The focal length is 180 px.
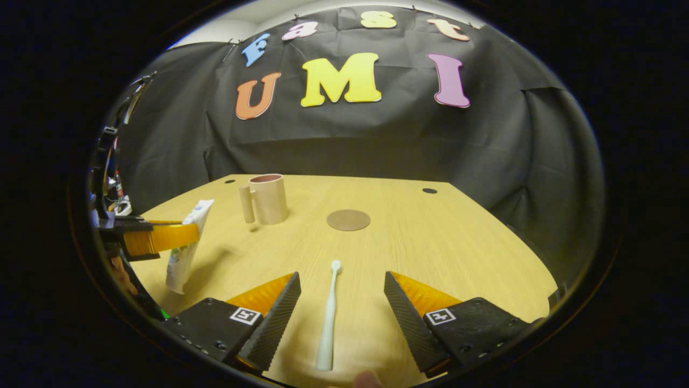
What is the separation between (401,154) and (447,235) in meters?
0.45

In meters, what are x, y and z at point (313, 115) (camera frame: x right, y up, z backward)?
(-0.144, 0.407, -0.652)

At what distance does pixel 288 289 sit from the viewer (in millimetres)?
108

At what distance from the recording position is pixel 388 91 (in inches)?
21.39

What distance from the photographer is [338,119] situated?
2.091 ft

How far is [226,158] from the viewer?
2.729ft

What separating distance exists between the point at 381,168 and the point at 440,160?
9.81 inches

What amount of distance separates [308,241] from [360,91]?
659 mm

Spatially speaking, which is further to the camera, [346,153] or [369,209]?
[346,153]

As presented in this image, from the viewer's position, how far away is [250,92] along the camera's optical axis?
0.67 meters

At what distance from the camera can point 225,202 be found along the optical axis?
43.4 cm

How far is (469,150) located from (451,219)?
1.365 feet

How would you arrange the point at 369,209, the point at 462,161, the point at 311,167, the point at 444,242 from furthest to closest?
the point at 311,167, the point at 462,161, the point at 369,209, the point at 444,242

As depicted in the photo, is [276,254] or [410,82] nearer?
[276,254]

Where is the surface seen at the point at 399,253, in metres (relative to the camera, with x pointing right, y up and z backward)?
(0.083, -0.095, -0.249)

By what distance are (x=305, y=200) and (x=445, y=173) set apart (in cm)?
55.7

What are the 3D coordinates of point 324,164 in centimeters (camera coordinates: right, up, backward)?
(-9.3, 16.9, -72.4)

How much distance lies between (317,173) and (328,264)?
1.890 ft

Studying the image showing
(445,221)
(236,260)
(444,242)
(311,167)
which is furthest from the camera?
(311,167)

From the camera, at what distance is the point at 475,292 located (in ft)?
0.47

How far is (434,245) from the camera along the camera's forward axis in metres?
0.26

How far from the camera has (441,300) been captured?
84 millimetres

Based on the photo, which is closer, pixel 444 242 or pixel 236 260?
pixel 236 260
